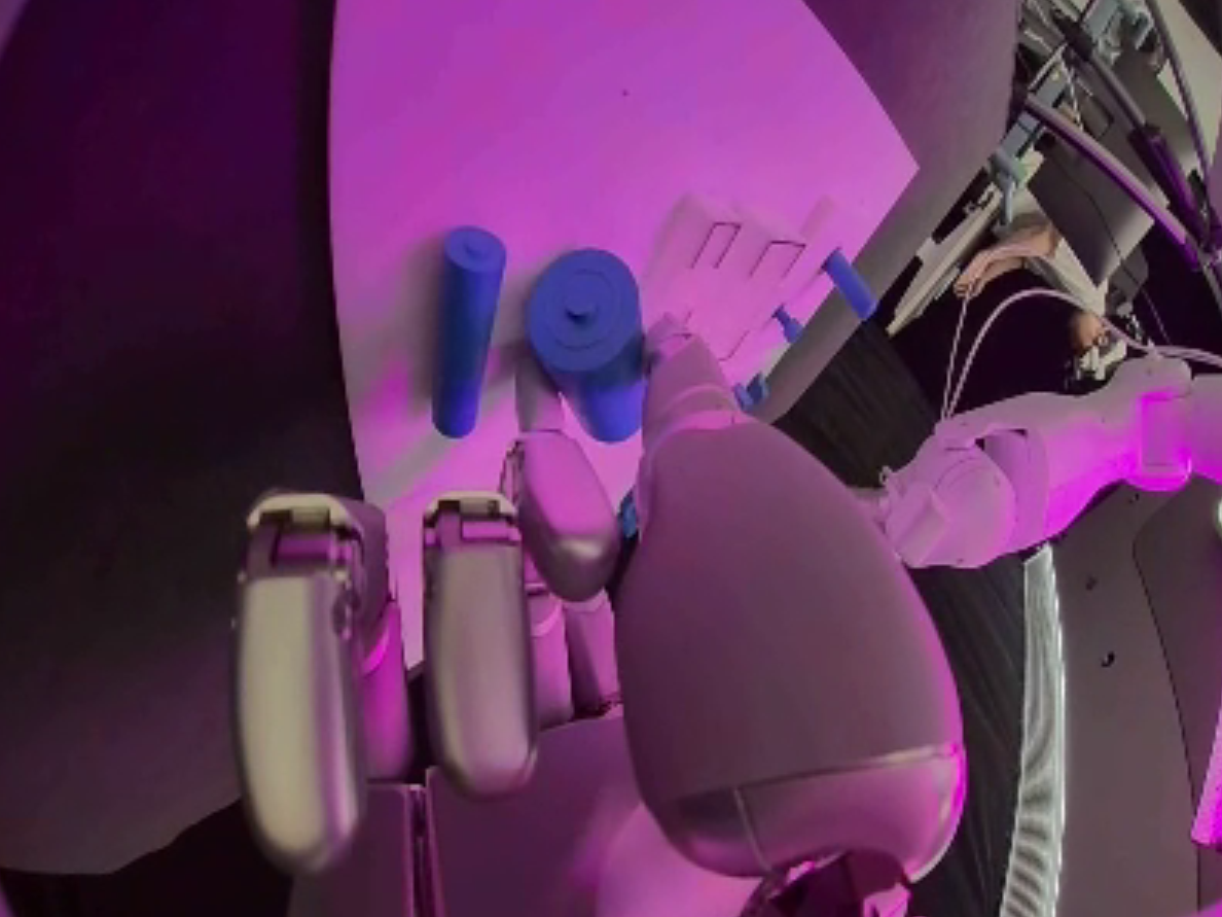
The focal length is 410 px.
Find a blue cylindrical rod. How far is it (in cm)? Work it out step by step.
Pixel: (467, 328)
Opposite edges: (461, 437), (475, 231)
Size in the image = sqrt((475 - 461)^2 + (437 - 231)^2) = 206 px
Real size: about 4.8 cm
Depth = focal length * real size / size in the image = 410 * 4.8 / 206 = 9.6 cm
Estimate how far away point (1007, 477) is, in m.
0.284
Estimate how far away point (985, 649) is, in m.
1.529
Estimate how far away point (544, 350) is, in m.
0.113
